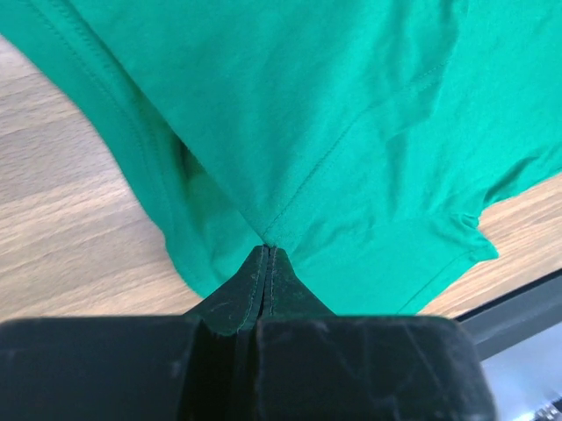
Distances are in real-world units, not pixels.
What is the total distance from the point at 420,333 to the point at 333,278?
0.830ft

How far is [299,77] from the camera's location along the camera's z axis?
0.586ft

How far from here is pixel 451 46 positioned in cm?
20.0

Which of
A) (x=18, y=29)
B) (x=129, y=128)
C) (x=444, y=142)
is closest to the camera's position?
(x=18, y=29)

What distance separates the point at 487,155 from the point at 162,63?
241 millimetres

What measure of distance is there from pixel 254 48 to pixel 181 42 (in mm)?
34

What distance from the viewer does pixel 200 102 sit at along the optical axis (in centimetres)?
17.1

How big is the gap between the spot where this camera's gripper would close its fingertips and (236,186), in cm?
6.2

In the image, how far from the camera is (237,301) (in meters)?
0.086

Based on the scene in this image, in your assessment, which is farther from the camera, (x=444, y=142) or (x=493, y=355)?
(x=493, y=355)

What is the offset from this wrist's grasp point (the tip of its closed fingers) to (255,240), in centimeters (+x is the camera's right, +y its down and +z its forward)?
(-1.2, 0.0, 7.0)

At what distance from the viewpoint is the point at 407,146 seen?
0.764 feet

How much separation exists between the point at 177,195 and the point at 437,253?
0.780ft

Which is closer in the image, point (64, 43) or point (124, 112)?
point (64, 43)

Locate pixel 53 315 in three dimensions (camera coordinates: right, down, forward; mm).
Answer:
(-147, 64, 216)

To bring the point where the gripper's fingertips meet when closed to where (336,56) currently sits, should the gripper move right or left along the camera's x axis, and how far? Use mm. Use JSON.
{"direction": "right", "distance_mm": 34}

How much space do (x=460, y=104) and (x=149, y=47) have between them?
195 millimetres

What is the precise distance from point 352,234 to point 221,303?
0.616ft

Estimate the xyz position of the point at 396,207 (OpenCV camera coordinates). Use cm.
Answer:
(8.6, -0.6, 26.0)

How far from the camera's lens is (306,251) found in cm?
24.8

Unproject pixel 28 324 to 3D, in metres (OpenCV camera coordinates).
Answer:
(-0.025, 0.011, 0.033)

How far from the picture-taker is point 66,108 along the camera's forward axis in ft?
0.518

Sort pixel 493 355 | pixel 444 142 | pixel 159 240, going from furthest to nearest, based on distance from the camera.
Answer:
pixel 493 355, pixel 444 142, pixel 159 240

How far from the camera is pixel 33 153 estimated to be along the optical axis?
163mm

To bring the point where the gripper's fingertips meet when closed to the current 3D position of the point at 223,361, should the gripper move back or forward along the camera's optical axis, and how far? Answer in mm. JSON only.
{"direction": "back", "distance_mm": 101}

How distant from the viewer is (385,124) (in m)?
0.218

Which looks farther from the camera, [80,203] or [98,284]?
[98,284]
